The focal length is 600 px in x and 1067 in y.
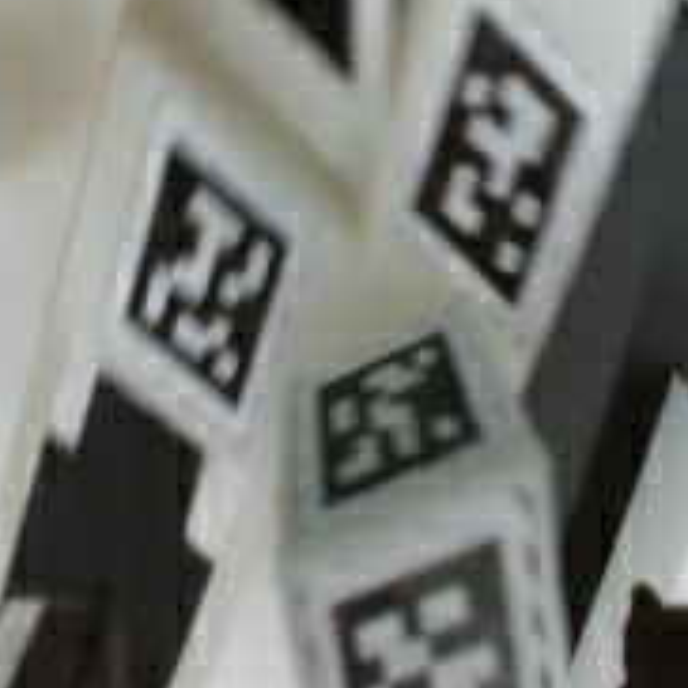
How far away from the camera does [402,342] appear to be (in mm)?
90

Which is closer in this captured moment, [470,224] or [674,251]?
[470,224]

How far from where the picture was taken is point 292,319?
9.6 centimetres

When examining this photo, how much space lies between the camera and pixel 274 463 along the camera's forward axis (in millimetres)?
101

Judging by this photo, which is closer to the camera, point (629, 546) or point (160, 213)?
point (160, 213)

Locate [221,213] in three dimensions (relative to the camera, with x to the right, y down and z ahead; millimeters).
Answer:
(-19, -11, 91)

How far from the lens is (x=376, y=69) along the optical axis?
96mm

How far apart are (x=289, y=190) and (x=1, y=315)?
0.04 metres

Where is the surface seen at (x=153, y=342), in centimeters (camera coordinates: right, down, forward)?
(-3.0, 0.0, 9.5)

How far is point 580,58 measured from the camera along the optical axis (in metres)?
0.09

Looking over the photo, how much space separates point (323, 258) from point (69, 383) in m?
0.11

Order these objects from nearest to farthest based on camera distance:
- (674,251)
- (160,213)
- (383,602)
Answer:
(383,602) < (160,213) < (674,251)

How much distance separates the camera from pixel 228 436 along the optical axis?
0.10 m

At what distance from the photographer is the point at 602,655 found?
0.23 m

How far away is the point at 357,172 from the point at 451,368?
0.093 feet

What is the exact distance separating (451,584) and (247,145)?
48mm

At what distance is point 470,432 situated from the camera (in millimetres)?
71

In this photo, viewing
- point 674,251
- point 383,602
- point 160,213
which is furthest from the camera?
point 674,251

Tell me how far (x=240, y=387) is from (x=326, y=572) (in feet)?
0.12

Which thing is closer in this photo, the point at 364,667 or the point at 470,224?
the point at 364,667

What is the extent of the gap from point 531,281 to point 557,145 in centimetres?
1.3

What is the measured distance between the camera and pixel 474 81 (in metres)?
0.09

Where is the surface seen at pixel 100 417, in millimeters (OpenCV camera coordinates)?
(-84, 14, 205)
